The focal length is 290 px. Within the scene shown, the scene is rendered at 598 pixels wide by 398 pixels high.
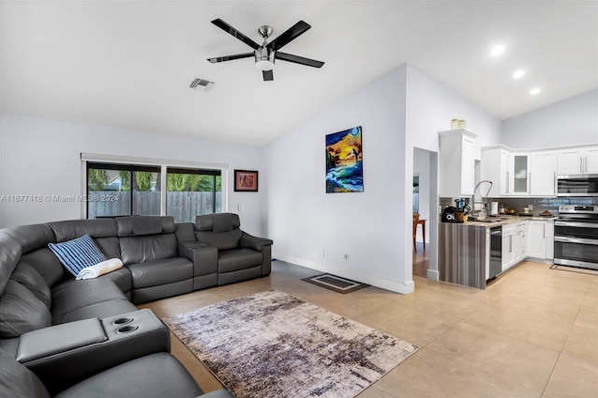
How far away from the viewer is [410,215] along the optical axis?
13.1 ft

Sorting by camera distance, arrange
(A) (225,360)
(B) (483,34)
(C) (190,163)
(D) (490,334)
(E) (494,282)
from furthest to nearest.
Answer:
(C) (190,163), (E) (494,282), (B) (483,34), (D) (490,334), (A) (225,360)

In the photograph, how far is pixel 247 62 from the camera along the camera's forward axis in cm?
354

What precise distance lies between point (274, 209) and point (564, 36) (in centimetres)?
520

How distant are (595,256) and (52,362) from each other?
721 centimetres

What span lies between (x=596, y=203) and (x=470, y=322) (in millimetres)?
4458

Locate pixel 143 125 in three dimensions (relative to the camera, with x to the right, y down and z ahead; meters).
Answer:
(-2.57, -1.22, 4.79)

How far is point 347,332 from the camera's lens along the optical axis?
2811 mm

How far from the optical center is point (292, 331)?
2.83 meters

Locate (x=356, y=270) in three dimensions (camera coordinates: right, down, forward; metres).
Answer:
(0.90, 1.13, 4.54)

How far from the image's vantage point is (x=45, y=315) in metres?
2.01

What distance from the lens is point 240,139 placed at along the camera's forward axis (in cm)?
600

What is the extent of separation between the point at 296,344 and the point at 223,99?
3.50m

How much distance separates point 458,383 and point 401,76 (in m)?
3.50

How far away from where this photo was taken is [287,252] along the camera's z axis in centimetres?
596

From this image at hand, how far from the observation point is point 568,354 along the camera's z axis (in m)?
2.44

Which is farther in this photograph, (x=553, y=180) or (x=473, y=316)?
(x=553, y=180)

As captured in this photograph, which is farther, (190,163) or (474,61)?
(190,163)

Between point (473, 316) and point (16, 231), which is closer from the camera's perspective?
point (16, 231)

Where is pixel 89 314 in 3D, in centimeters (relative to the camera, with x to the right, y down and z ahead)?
(-159, 88, 219)

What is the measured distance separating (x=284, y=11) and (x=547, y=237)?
6.10 meters

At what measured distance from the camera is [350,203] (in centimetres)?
464

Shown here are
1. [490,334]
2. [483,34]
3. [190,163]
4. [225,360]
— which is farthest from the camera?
[190,163]
